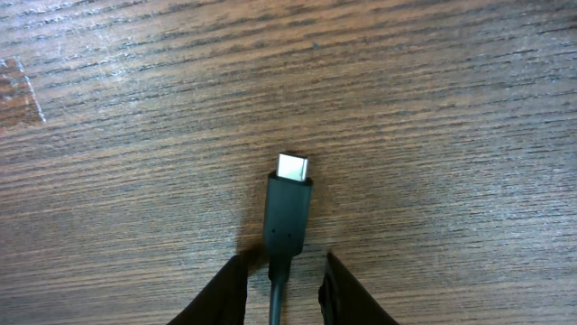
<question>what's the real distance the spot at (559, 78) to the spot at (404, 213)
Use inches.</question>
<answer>approximately 1.9 in</answer>
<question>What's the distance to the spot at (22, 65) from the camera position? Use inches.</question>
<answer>approximately 3.0 in</answer>
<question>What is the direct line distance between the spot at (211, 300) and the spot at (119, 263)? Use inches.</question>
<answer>approximately 2.1 in</answer>
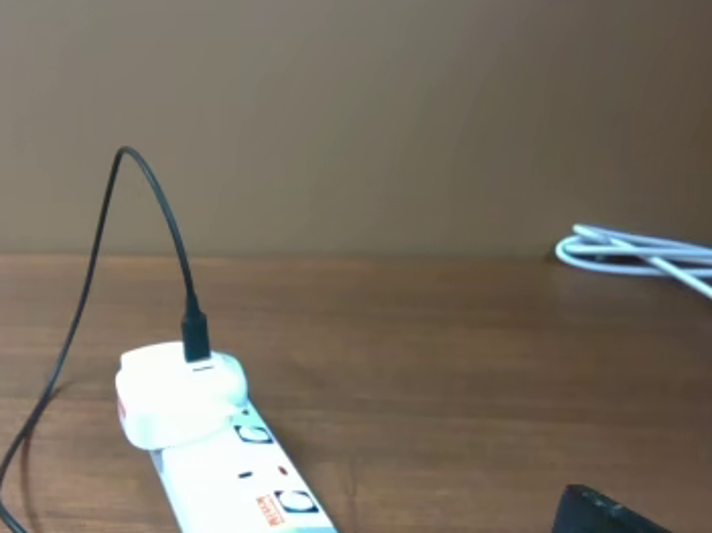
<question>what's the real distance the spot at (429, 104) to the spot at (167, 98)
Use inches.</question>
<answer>approximately 9.2 in</answer>
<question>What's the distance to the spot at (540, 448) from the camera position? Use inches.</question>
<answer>approximately 16.3 in</answer>
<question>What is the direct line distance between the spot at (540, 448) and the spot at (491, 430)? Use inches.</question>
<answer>approximately 1.1 in</answer>
